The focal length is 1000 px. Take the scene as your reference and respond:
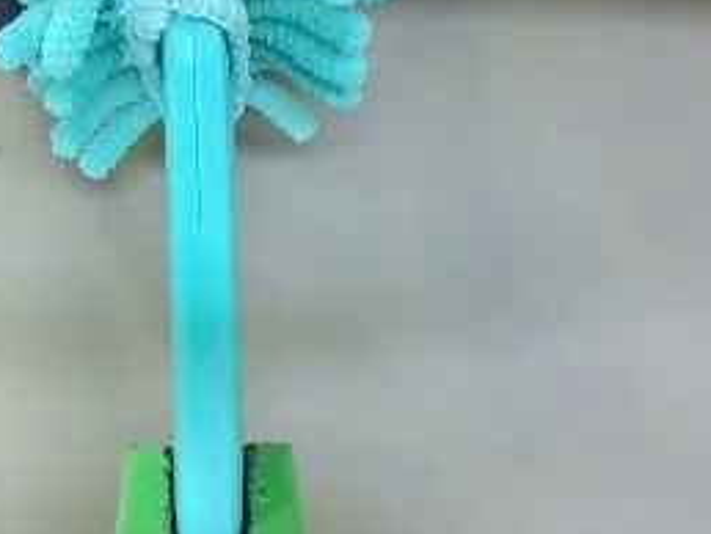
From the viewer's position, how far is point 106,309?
22.2 centimetres

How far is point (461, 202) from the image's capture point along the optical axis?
0.228 m

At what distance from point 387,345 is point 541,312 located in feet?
0.117

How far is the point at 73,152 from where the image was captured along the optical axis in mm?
168

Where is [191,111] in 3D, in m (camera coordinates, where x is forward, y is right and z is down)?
(0.133, -0.022, -0.021)

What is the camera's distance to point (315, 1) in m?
0.155

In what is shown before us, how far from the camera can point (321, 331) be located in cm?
22.4

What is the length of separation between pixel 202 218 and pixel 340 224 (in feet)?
0.319

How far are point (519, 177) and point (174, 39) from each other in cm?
11.3

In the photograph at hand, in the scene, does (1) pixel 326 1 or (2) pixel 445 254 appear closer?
(1) pixel 326 1

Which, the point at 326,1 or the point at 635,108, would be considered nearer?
the point at 326,1

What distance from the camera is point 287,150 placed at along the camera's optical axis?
0.227 metres

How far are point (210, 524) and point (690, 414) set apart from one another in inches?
5.58

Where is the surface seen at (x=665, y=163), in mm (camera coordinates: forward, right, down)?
(230, 74, -23)

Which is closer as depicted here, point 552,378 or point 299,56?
point 299,56

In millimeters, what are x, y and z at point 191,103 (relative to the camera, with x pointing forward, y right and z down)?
(134, -22, -22)

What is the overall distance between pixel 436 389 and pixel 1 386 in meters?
0.099

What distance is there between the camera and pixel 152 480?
0.419 ft

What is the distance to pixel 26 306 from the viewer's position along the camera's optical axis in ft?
0.728

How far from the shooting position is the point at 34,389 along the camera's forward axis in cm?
22.0
